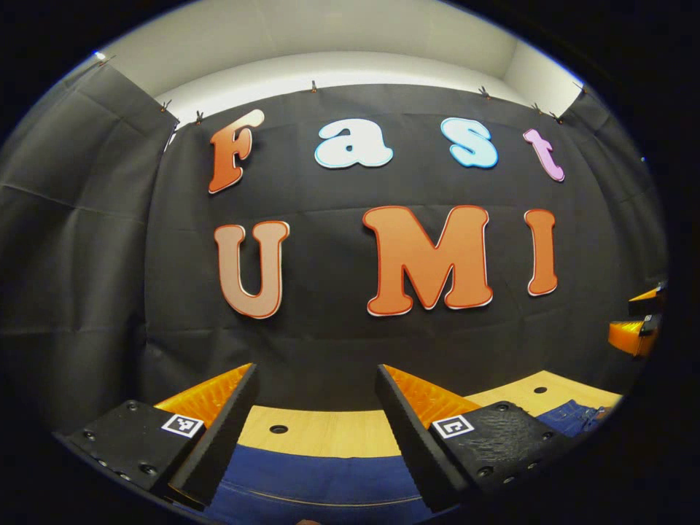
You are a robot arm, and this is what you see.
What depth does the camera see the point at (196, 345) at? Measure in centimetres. 62.8 cm
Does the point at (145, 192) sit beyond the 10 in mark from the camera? yes
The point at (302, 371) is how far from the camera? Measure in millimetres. 630 mm
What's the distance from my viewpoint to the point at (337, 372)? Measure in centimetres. 63.0 cm
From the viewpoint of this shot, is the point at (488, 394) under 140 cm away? yes
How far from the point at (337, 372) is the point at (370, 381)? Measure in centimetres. 10.8 cm
